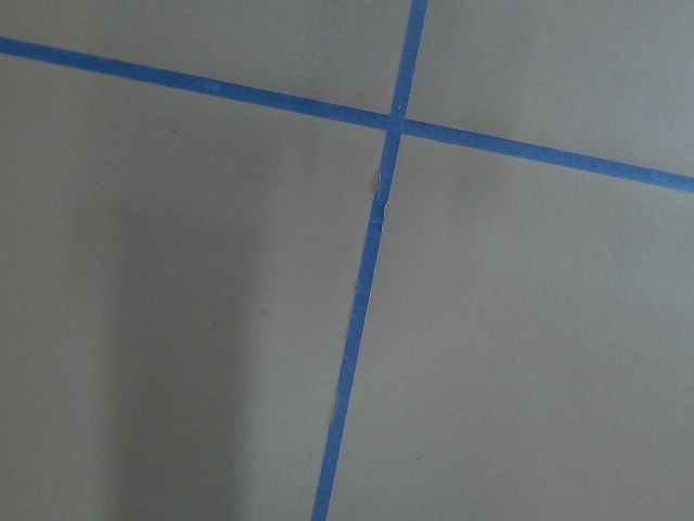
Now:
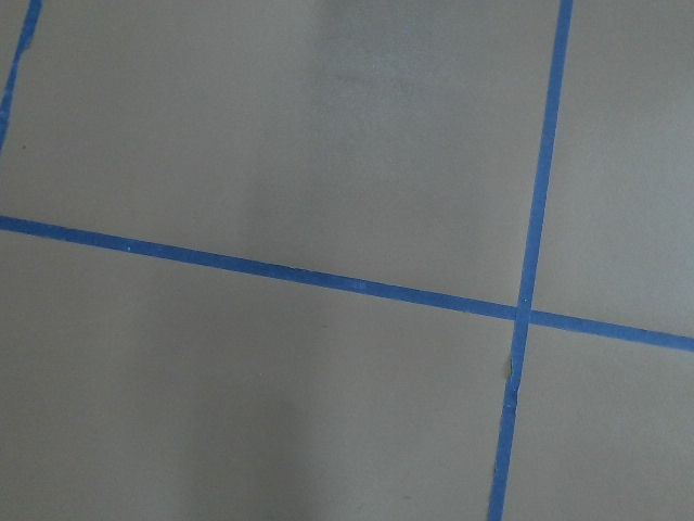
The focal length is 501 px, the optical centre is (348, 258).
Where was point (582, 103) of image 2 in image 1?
out of view
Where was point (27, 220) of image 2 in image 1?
out of view
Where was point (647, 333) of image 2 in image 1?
[529, 148]
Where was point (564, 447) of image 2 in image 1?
[431, 265]
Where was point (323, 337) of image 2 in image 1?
[172, 144]
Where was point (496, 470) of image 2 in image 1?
[358, 287]
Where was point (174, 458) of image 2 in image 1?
[12, 271]
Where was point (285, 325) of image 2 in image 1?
[129, 129]
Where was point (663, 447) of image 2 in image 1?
[534, 267]
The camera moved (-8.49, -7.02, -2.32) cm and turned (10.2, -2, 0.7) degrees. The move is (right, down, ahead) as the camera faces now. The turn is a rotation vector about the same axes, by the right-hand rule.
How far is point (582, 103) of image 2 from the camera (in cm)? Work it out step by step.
In image 1: out of view, so can't triangulate
Depth by eye ≈ 38.3 cm
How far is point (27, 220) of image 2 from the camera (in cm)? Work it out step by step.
In image 1: out of view, so can't triangulate
Depth by eye ≈ 36.3 cm
